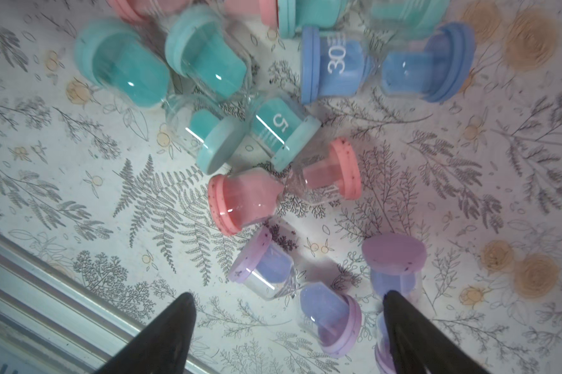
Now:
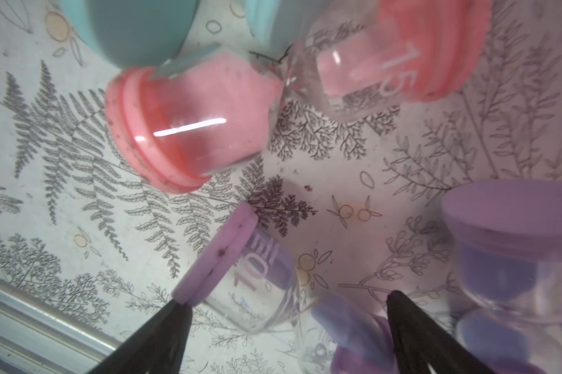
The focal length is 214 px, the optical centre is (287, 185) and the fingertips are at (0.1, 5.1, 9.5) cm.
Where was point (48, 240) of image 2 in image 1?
[123, 258]
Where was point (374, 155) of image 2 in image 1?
[330, 217]
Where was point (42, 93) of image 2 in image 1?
[145, 171]
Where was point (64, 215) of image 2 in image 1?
[139, 241]
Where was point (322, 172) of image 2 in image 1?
[301, 224]
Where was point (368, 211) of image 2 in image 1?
[326, 247]
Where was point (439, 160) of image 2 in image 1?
[363, 221]
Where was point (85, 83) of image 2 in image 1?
[172, 168]
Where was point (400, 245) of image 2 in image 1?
[345, 268]
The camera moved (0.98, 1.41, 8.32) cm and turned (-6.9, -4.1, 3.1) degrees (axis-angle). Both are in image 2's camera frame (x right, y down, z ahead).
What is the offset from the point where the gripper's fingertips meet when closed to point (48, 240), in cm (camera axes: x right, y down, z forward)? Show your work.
Same point in image 1: (123, 258)
Lens distortion: small
Corrected for the turn = (123, 258) rotated by (6.9, 4.1, -3.1) degrees = (154, 235)
Shift in x = 154 - 48 = 106 px
Pixels from centre = 154 - 287 = -133 px
Depth = (focal length * move right - pixels from centre * move ahead) / shift = (214 * 0.98 - (-133) * 8.32) / 106 = (209.72 - (-1106.56)) / 106 = 1316.28 / 106 = 12.4 cm
Right of the camera: about -14.0 cm
Down from the camera: about 3.1 cm
From the fingertips = (right, down, depth) - fingertips = (-14.0, 3.1, 12.4) - (0.1, 5.1, 9.5) = (-14.1, -2.0, 2.9) cm
Would closing now pinch that exact spot? no
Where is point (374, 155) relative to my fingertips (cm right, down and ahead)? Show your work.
Same point in image 1: (330, 217)
Lens distortion: small, but non-square pixels can throw off triangulation
Depth: about 9.9 cm
Right of the camera = (x - centre x) * depth / focal length = (374 - 287) * 9.9 / 214 = 4.0 cm
Down from the camera = (y - centre y) * depth / focal length = (155 - 185) * 9.9 / 214 = -1.4 cm
From the fingertips = (right, down, depth) - fingertips = (4.0, -1.4, 9.9) - (0.1, 5.1, 9.5) = (3.9, -6.5, 0.4) cm
Would closing now pinch that exact spot? no
